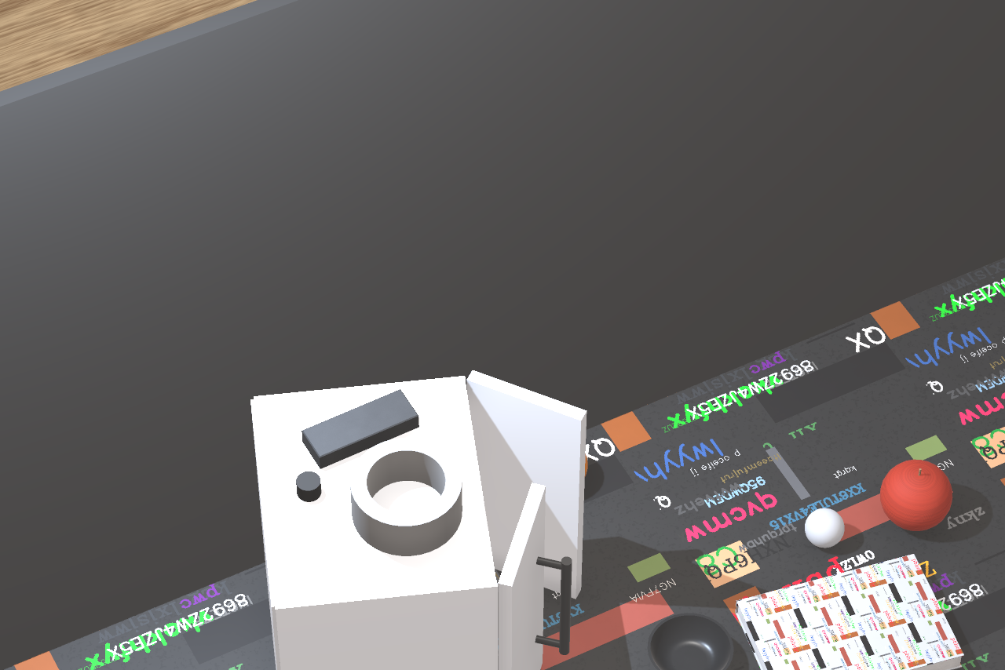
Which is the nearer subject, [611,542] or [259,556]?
[611,542]

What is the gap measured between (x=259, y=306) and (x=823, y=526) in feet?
2.324

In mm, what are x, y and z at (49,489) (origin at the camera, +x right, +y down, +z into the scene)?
(-525, 180, 3857)

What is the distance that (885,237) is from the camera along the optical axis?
14.176 feet

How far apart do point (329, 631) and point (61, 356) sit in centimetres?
65.0

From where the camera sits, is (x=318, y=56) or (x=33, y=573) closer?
(x=318, y=56)

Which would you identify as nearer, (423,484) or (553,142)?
(423,484)

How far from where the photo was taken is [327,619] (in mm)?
3185

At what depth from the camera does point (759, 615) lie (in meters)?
3.508

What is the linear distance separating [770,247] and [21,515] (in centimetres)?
101.5

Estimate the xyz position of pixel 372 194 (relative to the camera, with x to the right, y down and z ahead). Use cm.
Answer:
(-14.7, -15.9, 376.1)

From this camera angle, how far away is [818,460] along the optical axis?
144.51 inches

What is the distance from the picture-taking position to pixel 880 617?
350.7cm

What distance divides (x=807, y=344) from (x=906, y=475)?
0.268 metres

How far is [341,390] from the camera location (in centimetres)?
333.6

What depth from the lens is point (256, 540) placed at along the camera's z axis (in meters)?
4.124

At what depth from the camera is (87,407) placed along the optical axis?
3.785 meters
